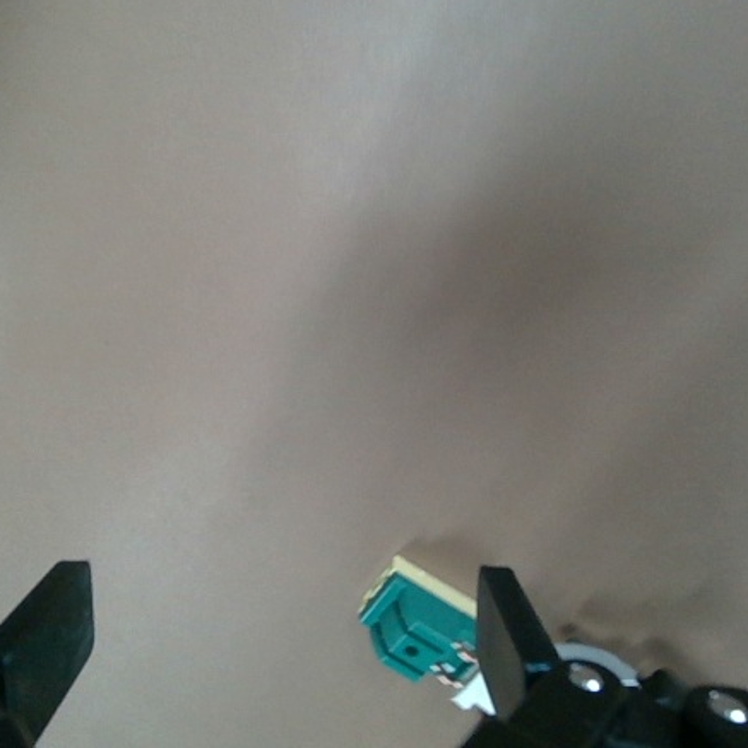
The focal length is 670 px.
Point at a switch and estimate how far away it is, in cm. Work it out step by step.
Pixel: (420, 629)
Endpoints: (401, 674), (443, 582)
Size in pixels = sqrt((443 - 401)^2 + (674 - 582)^2) = 101 px
True size: about 6.0 cm
Depth = focal length * true size / size in pixels = 670 * 6.0 / 101 = 39.8 cm
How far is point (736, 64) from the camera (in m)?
0.306
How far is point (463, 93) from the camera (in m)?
0.332
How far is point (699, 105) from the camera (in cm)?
31.5
